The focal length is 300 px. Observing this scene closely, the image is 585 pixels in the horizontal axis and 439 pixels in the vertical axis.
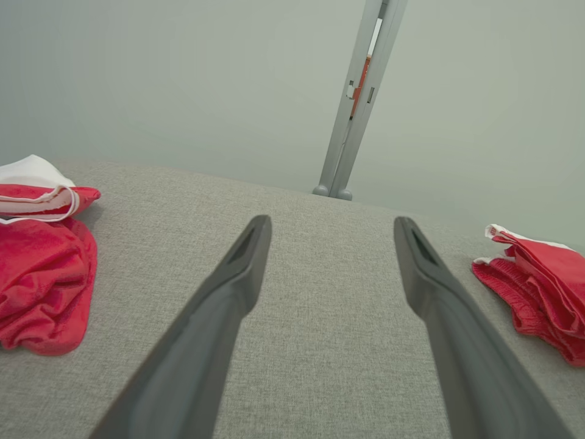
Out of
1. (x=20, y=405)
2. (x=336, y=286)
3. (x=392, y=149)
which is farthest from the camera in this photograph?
(x=392, y=149)

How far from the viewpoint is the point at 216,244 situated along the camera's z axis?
11.59 inches

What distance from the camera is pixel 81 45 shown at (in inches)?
23.32

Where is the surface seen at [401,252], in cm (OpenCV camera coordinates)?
(3.4, 1.1, 9.2)

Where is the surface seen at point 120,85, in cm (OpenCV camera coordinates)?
(-35.3, -27.7, 63.3)

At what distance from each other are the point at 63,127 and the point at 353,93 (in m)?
0.642

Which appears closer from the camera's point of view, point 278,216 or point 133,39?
point 278,216

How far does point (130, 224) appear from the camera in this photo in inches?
11.82

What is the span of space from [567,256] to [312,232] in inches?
11.16

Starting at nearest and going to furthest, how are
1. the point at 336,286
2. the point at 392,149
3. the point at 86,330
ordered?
the point at 86,330 < the point at 336,286 < the point at 392,149

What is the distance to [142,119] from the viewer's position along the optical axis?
67.2cm

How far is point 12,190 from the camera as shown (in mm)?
247

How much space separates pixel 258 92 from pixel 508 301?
0.587m

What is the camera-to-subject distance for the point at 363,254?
32.0 cm

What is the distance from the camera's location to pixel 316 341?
8.82 inches

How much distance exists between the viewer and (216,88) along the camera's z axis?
63.9cm

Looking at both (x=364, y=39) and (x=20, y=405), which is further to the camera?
(x=364, y=39)

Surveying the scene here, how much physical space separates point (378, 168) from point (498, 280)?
0.486 m

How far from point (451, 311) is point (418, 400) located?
17.4 centimetres

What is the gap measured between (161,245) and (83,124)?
1.863 feet

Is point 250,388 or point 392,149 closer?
point 250,388

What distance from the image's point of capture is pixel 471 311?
0.065 meters

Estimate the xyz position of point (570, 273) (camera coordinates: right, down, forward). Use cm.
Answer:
(28.0, 5.5, 27.0)
